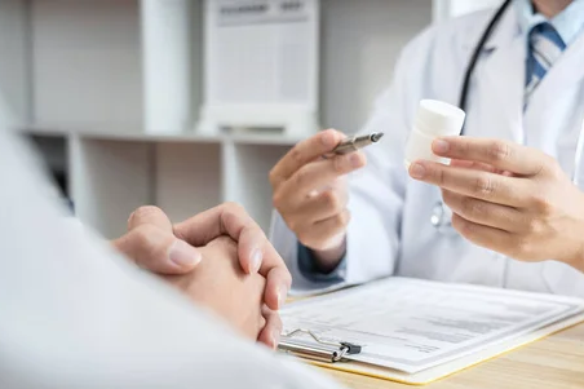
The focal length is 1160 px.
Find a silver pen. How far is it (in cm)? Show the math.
Pixel: (357, 142)
Edges: (332, 151), (383, 135)
Size in the image = √((383 - 332)² + (151 - 135)²) = 53 px
Real size ≈ 4.6 cm
Depth = focal length × real size / size in the image = 1160 × 4.6 / 53 = 100.7 cm
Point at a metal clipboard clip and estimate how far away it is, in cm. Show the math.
Pixel: (317, 348)
Edges: (279, 341), (361, 350)
Size in the image = √((361 - 279)² + (350 - 341)²) = 82 px
Real size ≈ 5.9 cm
Depth = focal length × real size / size in the image = 1160 × 5.9 / 82 = 83.5 cm
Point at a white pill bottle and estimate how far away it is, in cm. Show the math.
Pixel: (432, 129)
Edges: (406, 167), (451, 105)
Size in the image = √((451 - 406)² + (167 - 105)²) = 77 px
Real size ≈ 5.9 cm
Depth = focal length × real size / size in the image = 1160 × 5.9 / 77 = 88.9 cm
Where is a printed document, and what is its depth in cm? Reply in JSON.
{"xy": [424, 319], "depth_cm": 94.7}
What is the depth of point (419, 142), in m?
0.915
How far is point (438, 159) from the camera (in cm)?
91.6
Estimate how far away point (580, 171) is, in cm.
120.0
